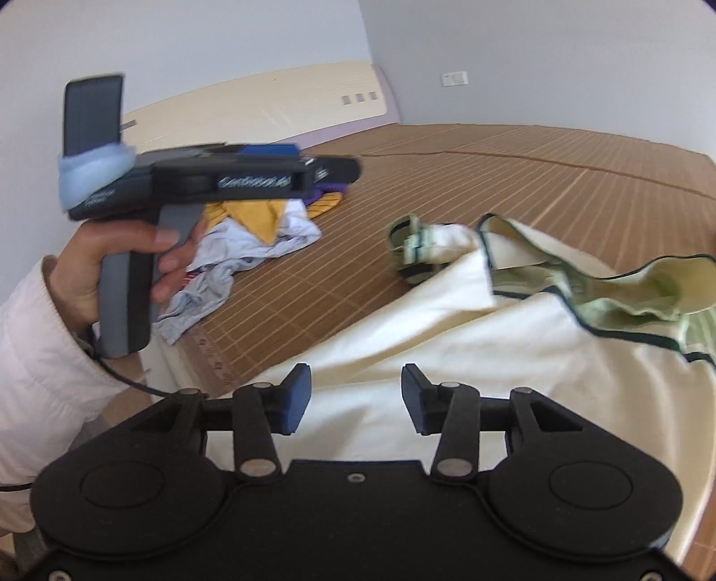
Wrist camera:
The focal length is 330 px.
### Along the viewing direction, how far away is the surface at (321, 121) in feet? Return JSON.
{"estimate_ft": 5.6}

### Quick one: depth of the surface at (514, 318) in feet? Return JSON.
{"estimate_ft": 0.8}

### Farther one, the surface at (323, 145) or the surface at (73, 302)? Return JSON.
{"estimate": "surface at (323, 145)"}

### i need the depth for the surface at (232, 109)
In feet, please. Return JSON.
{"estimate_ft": 4.7}

